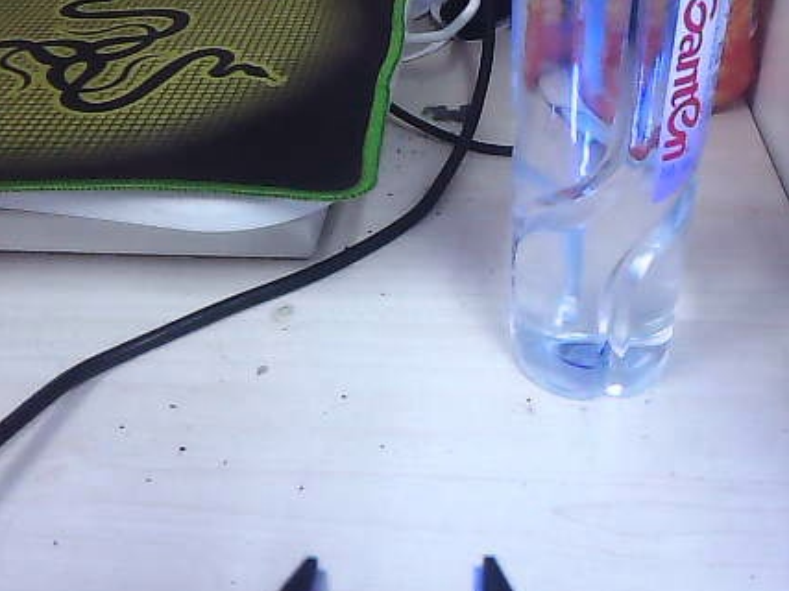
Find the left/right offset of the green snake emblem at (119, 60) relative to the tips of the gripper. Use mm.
143mm left

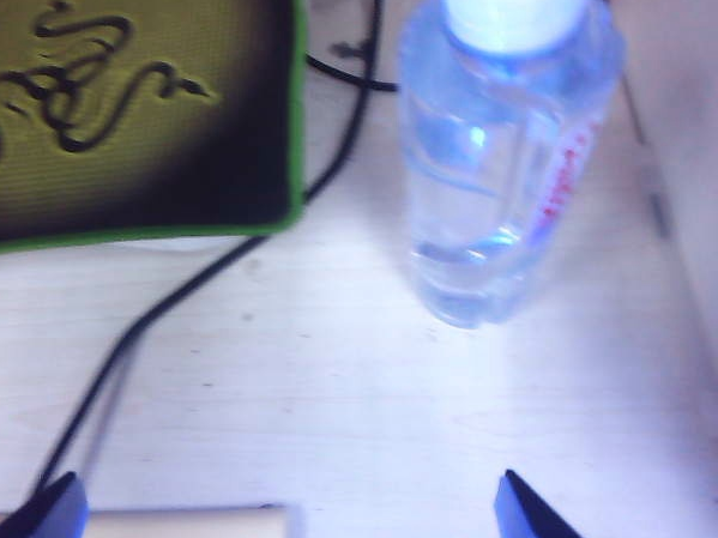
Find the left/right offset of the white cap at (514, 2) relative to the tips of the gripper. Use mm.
43mm right

